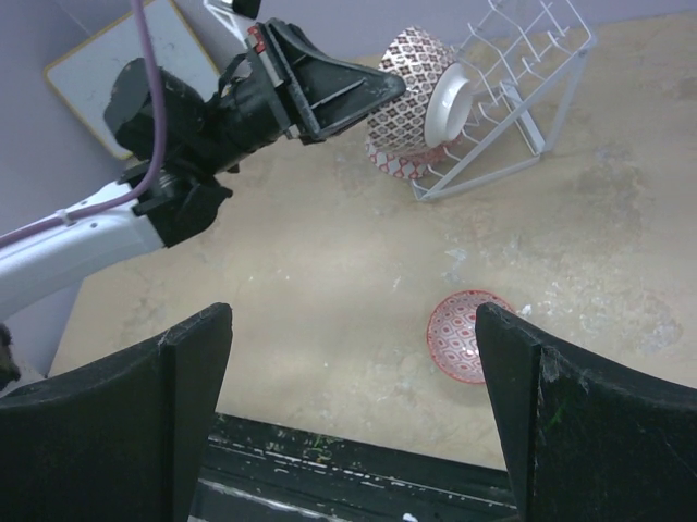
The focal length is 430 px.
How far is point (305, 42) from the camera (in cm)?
35.9
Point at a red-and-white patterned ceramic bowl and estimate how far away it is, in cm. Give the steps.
Location: (451, 339)
Edge pixels: (447, 375), (480, 291)
Span in pixels = sqrt((480 - 447)**2 + (375 - 291)**2) = 90 px
Physical span ~ 11.5 cm
Distance from the camera = focal length * physical span / span in pixels = 430 * 11.5 / 90 = 54.9 cm
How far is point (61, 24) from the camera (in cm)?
86.4
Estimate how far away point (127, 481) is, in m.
0.086
